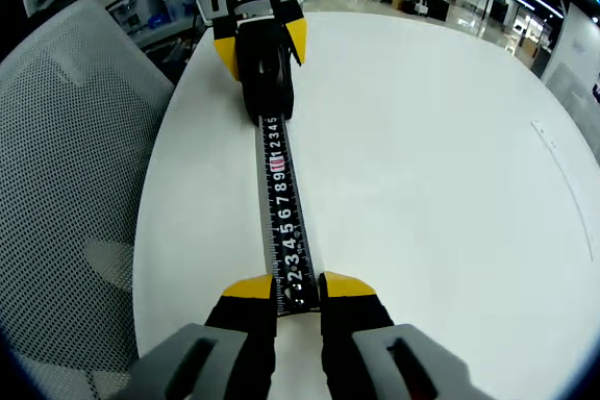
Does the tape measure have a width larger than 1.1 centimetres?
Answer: Yes.
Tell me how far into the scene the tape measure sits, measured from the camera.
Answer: 11.7 centimetres.
